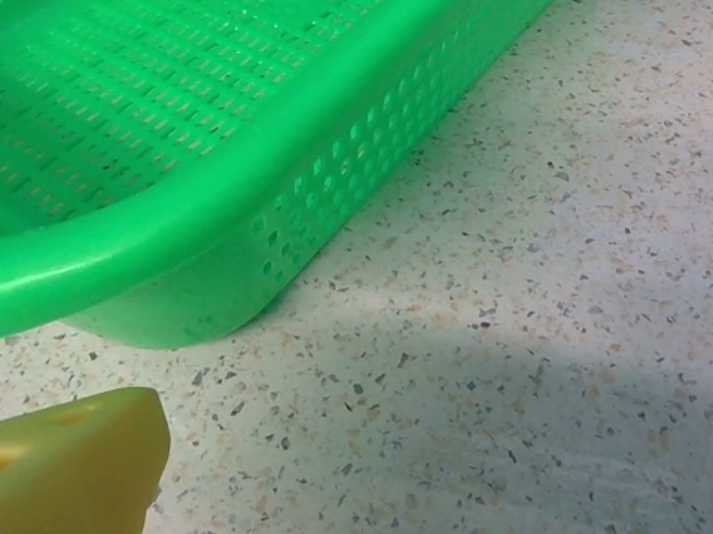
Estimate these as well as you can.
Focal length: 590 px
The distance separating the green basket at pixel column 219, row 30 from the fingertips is 23.2 cm.
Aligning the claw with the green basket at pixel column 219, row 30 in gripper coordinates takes 10.6 cm left and 2.5 cm up.
